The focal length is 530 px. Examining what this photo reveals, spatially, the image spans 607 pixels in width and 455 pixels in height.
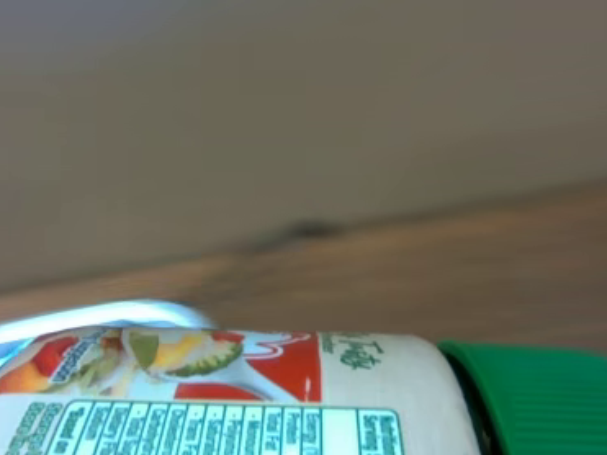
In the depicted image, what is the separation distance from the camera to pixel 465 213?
0.332 metres

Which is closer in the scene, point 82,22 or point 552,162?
point 82,22

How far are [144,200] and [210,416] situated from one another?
0.227 metres

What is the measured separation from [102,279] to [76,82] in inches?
5.14

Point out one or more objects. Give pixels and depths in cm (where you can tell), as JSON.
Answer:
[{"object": "ribbed green cap", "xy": [584, 439]}, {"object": "jar", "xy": [239, 439], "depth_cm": 5.7}]

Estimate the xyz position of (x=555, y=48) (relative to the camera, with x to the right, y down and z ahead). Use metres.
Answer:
(0.121, -0.086, 0.255)

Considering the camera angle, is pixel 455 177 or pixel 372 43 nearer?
pixel 372 43

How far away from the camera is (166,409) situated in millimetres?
61

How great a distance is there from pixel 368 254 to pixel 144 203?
13.0 centimetres

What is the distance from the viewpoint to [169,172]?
26.1 centimetres

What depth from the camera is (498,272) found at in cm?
30.3

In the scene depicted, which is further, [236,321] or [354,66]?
[236,321]

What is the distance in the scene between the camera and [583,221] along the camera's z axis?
0.326 meters

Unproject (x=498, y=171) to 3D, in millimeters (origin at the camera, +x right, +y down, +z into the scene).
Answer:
(116, -34, 317)

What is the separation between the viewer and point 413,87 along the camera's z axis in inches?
10.02

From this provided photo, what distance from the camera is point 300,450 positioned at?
0.181 ft

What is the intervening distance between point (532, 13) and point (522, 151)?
0.091 metres

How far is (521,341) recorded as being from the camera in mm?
275
